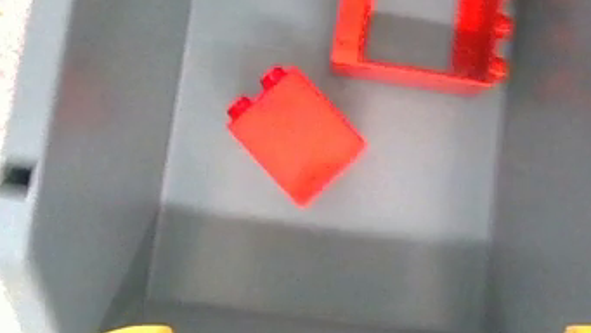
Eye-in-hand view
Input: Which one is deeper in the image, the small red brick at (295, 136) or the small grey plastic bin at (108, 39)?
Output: It's the small red brick.
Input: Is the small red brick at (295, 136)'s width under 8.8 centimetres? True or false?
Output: true
